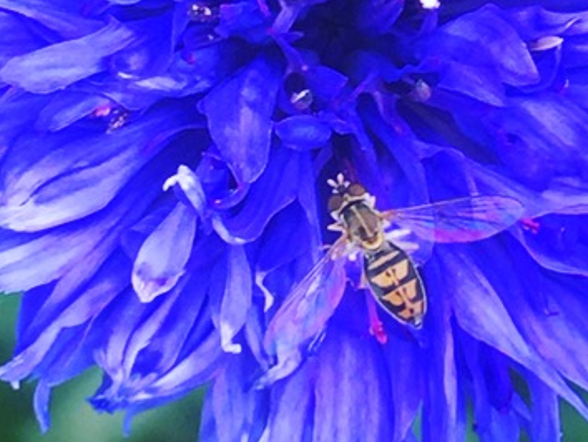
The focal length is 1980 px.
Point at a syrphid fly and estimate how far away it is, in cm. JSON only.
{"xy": [377, 261], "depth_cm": 8.3}
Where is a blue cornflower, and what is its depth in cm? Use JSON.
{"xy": [347, 14], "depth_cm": 8.8}
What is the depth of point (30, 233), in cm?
8.2
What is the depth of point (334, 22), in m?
0.09
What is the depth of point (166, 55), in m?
0.08
